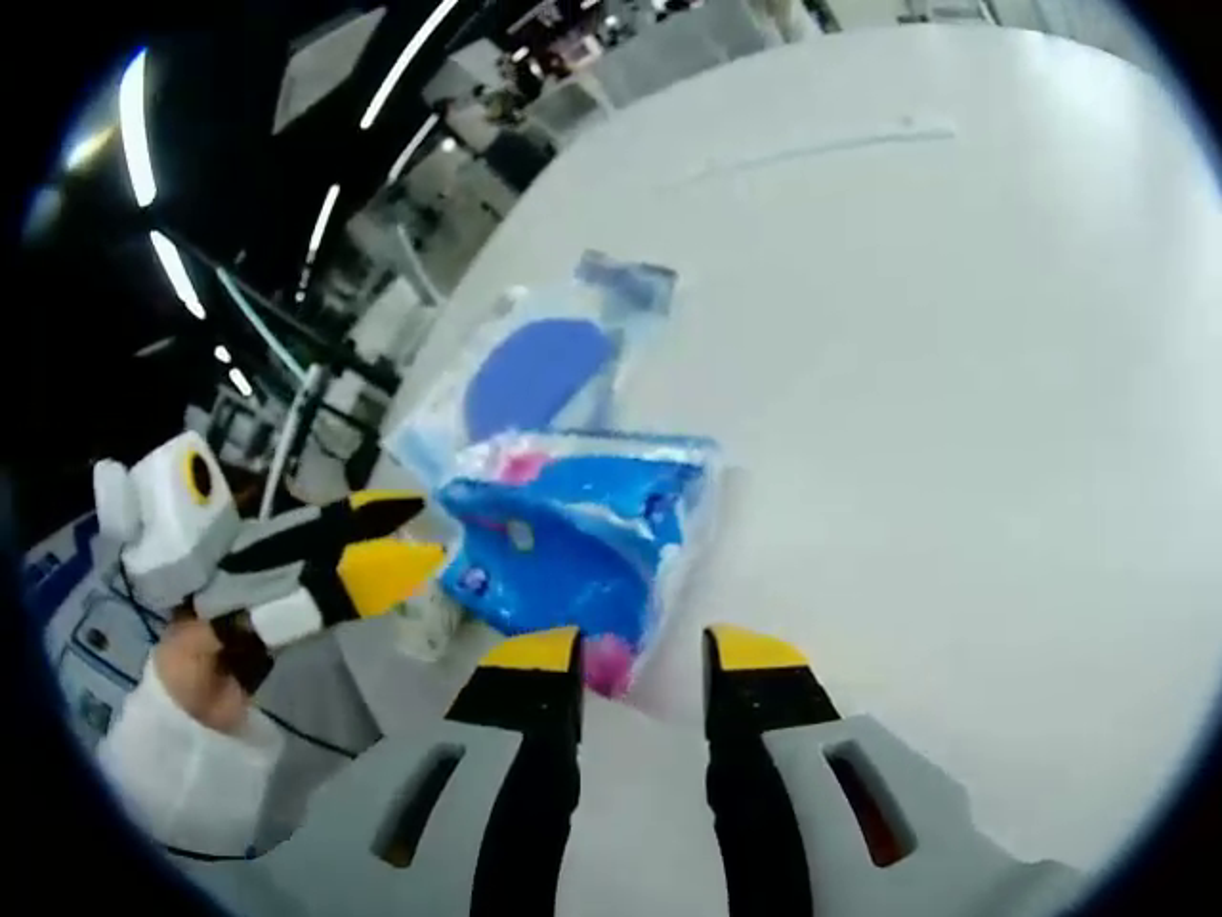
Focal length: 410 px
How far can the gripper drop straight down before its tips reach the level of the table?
3 centimetres
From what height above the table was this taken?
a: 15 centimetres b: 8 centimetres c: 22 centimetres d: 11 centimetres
a
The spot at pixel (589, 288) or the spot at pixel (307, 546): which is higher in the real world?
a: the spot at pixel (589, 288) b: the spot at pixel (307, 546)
b
